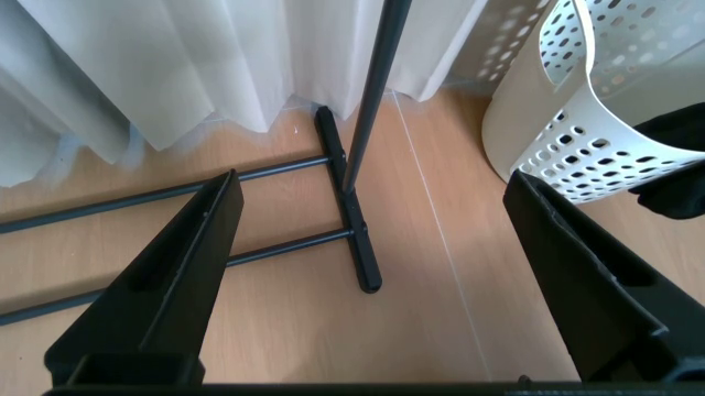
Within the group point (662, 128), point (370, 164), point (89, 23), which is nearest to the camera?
point (89, 23)

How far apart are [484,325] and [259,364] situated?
1.427 feet

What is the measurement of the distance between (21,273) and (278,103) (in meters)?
0.579

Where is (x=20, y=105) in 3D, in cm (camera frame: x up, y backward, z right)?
(15.7, -59.8, -54.7)

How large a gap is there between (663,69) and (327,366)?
0.907 m

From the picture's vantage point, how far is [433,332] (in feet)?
2.277

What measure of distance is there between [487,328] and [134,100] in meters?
0.756

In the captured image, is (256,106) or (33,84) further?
(256,106)

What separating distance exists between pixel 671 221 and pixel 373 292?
0.719 meters

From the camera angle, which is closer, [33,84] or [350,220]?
[33,84]

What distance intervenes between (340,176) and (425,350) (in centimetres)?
37.9

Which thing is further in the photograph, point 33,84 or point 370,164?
point 370,164

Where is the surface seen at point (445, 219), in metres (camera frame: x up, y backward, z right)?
(-0.044, -0.778, 0.210)

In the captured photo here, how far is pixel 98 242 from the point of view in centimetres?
69.6

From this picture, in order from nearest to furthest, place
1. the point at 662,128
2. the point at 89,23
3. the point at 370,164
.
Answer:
the point at 89,23 → the point at 662,128 → the point at 370,164

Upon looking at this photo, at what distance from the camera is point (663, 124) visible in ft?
1.925

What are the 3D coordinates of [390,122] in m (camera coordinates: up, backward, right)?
(0.180, -0.851, 0.099)

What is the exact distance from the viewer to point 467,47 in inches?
30.36

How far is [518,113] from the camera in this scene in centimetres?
66.3

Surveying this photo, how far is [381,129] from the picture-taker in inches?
33.13

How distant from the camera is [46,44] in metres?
0.458

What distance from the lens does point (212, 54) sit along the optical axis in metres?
0.556

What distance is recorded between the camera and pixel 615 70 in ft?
2.641
